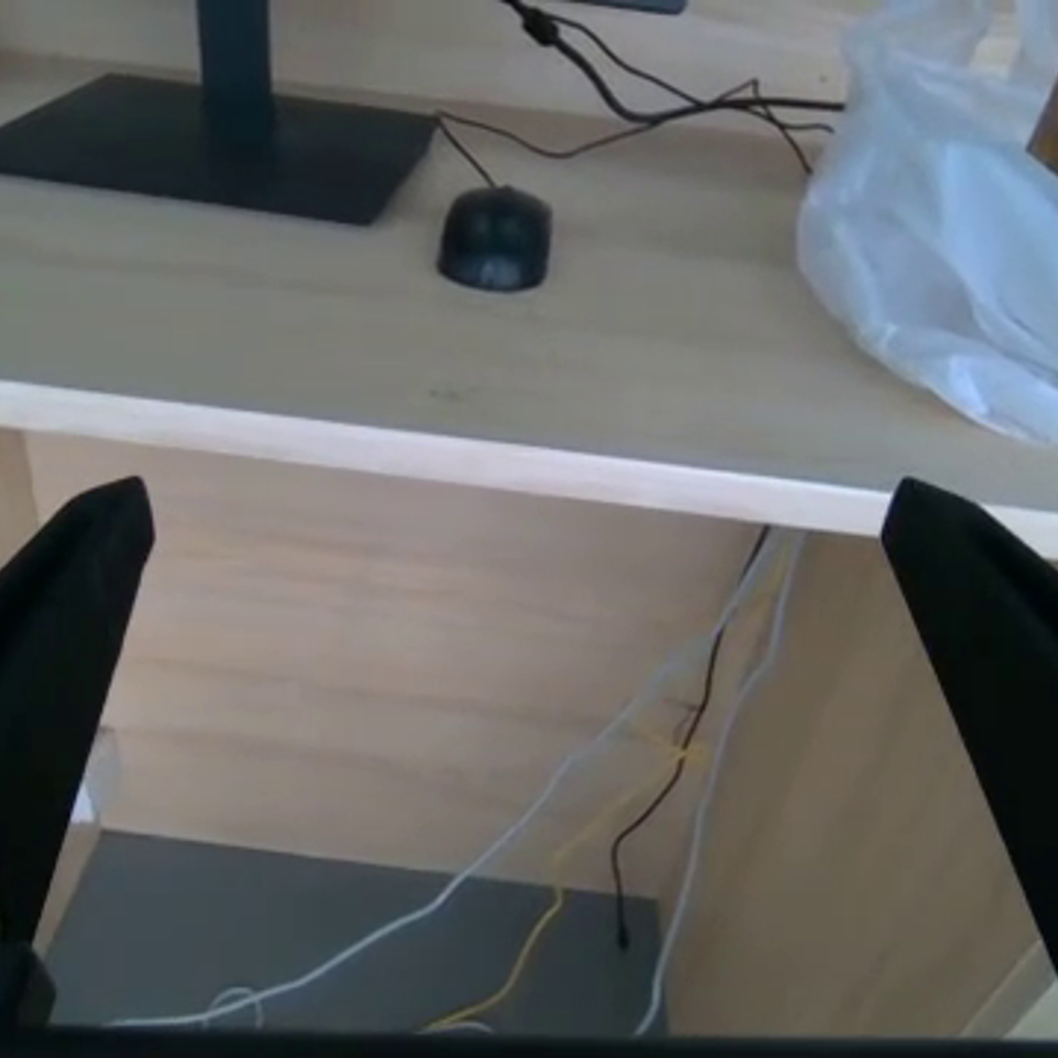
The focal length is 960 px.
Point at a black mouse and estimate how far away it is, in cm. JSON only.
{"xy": [498, 230], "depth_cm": 42.6}
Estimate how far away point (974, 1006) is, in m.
0.53
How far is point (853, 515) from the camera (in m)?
0.32
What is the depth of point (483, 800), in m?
1.13
